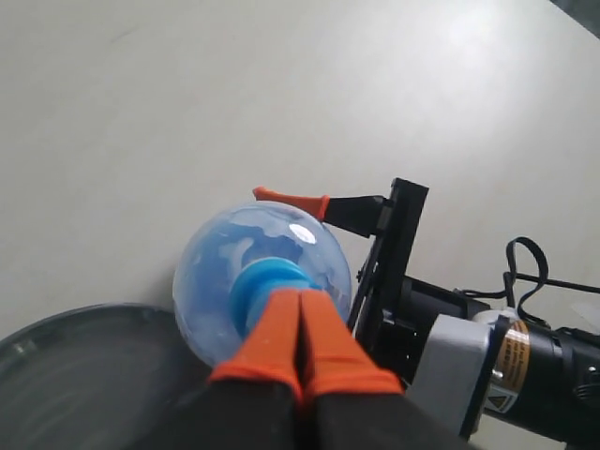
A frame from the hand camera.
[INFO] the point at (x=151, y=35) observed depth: 45.2 cm
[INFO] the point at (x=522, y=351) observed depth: 23.0 cm
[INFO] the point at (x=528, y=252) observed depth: 47.0 cm
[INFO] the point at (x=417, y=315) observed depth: 24.4 cm
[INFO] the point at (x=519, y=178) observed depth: 50.4 cm
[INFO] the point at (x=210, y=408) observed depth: 6.7 cm
